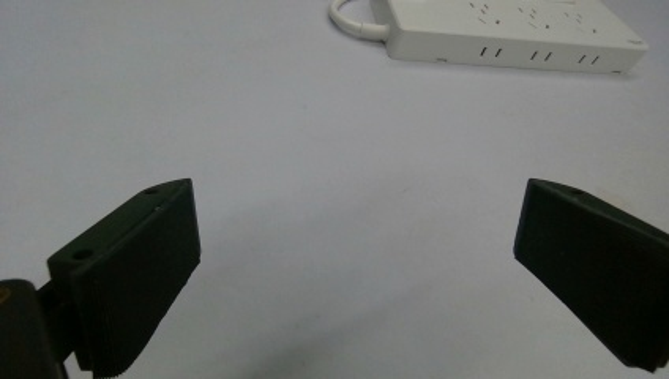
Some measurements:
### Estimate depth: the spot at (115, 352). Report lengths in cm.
Looks like 6.3 centimeters.

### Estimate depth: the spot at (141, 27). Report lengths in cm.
Looks like 23.1 centimeters.

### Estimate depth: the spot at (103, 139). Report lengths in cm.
Looks like 17.4 centimeters.

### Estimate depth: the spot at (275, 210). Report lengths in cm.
Looks like 16.5 centimeters.

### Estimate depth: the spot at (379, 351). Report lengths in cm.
Looks like 13.6 centimeters.

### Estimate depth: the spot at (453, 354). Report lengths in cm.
Looks like 13.9 centimeters.

